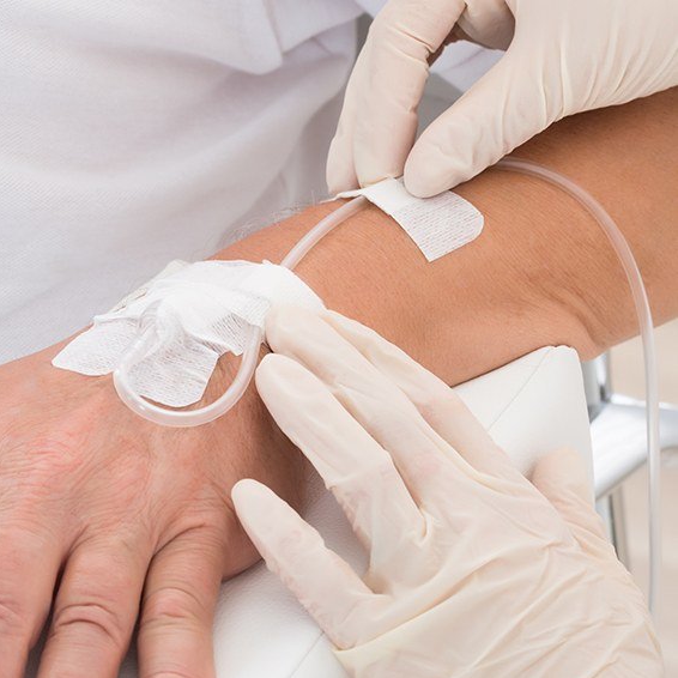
1. Say how far the medical adhesive tape near x=425, y=216 is from pixel x=266, y=60. I need it in cm. Roughly is fine. Format: JSON
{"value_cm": 11}
2. What's the as-the-crow-flies distance from pixel x=17, y=176 to pixel x=241, y=204, in cm? Roughly is fine. Format: JSON
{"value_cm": 11}
3. Tell me the distance between the camera and the medical adhesive tape near x=425, y=216. I need it in cm. Roughly is fine. Format: JSON
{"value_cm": 45}
4. Find out if pixel x=17, y=176 is farther than 90 centimetres from the camera
Format: JSON
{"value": false}
